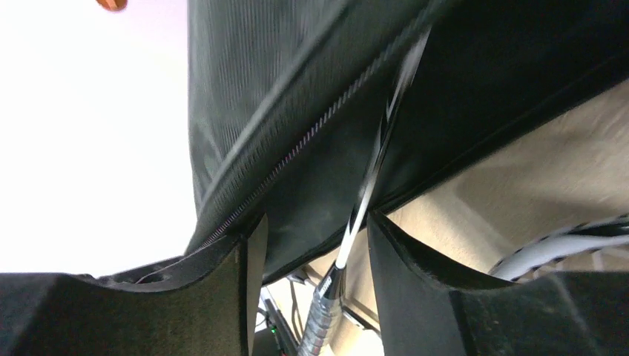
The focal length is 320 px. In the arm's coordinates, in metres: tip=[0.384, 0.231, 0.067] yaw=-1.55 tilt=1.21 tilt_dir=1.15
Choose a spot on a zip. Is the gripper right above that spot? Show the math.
Zip: at (385, 55)
Spot straight below the gripper: (400, 196)
Error right in the image ≈ 0.051 m (measured parallel to the ground, though from here the point appears left of the landing spot)
Error up in the image ≈ 0.075 m
Image right, in the arm's axes = (cos(yaw), sin(yaw)) = (cos(-1.55), sin(-1.55)) = (0.021, -1.000)
Image up, in the arm's axes = (-sin(yaw), cos(yaw)) = (1.000, 0.021)
Move = error right × image right + error up × image up = 0.051 × (0.021, -1.000) + 0.075 × (1.000, 0.021) = (0.076, -0.049) m
Goal = tip + move = (0.384, 0.231) + (0.076, -0.049) = (0.460, 0.182) m
Length of the move = √(0.076² + (-0.049)²) = 0.090 m
Lined up (within 0.02 m)? 0.090 ≥ 0.02, so no
